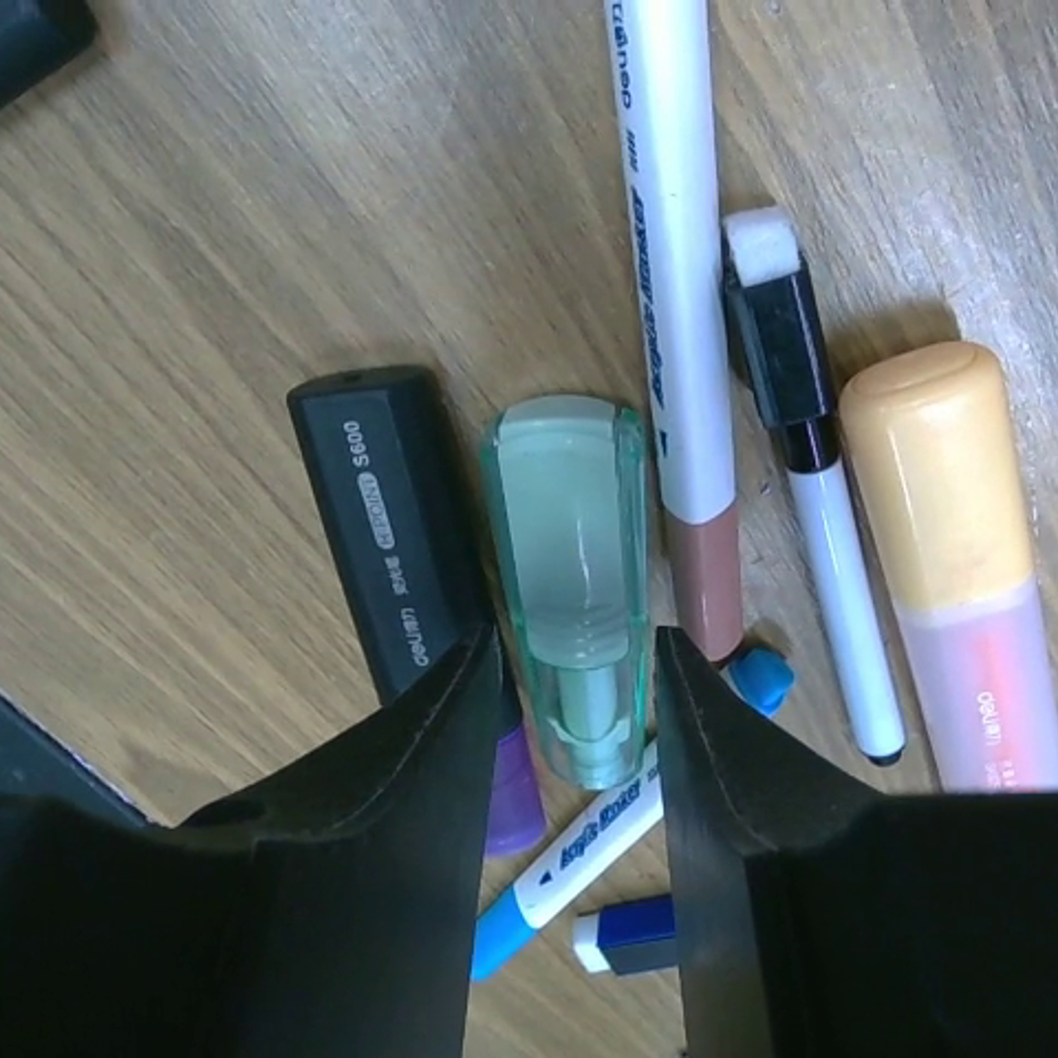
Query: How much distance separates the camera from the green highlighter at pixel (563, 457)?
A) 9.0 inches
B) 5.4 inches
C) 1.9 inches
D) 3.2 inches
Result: B
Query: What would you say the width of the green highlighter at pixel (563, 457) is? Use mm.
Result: 25 millimetres
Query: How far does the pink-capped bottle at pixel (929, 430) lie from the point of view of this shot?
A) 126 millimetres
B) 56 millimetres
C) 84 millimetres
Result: A
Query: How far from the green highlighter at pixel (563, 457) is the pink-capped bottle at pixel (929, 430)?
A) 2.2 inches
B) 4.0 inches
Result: A
